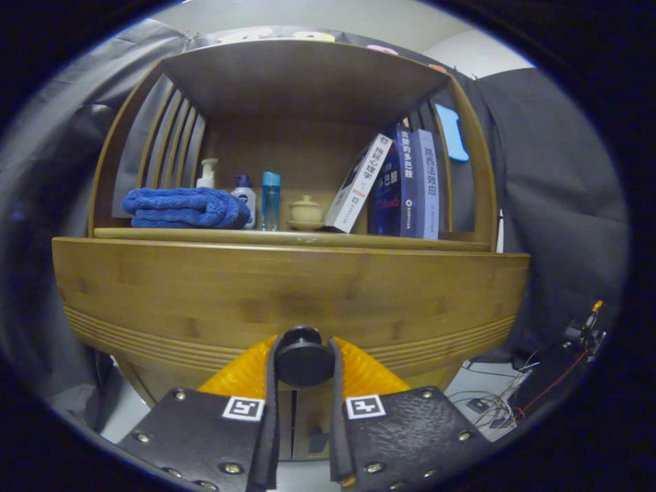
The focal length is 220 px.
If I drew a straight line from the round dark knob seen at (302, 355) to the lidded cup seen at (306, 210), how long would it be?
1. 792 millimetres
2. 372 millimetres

2. 372 millimetres

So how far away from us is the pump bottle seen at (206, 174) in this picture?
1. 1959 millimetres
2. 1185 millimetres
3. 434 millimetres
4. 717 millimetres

3. 434 millimetres

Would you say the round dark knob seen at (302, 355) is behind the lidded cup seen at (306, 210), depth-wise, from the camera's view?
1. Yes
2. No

2. No

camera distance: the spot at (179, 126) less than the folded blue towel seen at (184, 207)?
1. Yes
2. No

2. No

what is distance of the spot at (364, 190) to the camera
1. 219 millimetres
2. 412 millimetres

2. 412 millimetres

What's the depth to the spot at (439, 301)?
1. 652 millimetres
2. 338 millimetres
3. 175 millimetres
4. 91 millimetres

3. 175 millimetres

